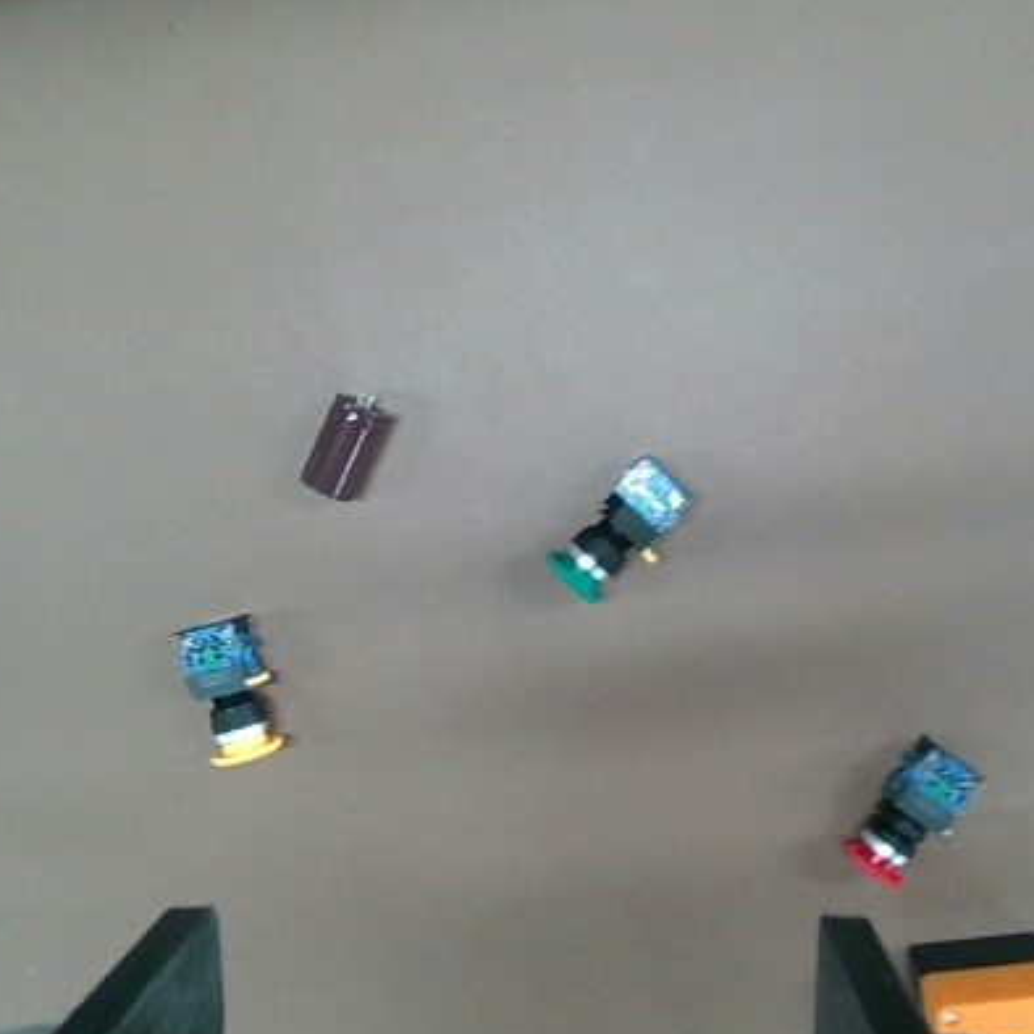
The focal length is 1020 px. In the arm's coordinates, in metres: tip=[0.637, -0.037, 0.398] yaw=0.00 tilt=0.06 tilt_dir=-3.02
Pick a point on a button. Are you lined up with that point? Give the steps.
Button: pixel (234, 694)
Going straight down, the gripper lands at: (611, 584)
Gap right in the image ≈ -0.208 m
Gap up in the image ≈ -0.059 m
Image right, in the arm's axes = (cos(yaw), sin(yaw)) = (cos(0.00), sin(0.00)) = (1.000, 0.000)
Image up, in the arm's axes = (-sin(yaw), cos(yaw)) = (0.000, 1.000)
Move = gap right · image right + gap up · image up = -0.208 · (1.000, 0.000) + (-0.059) · (0.000, 1.000) = (-0.208, -0.059) m
New position = tip + move = (0.637, -0.037) + (-0.208, -0.059) = (0.429, -0.096) m
Length of the move = √((-0.208)² + (-0.059)²) = 0.216 m
Lined up (within 0.02 m)? 0.216 ≥ 0.02, so no
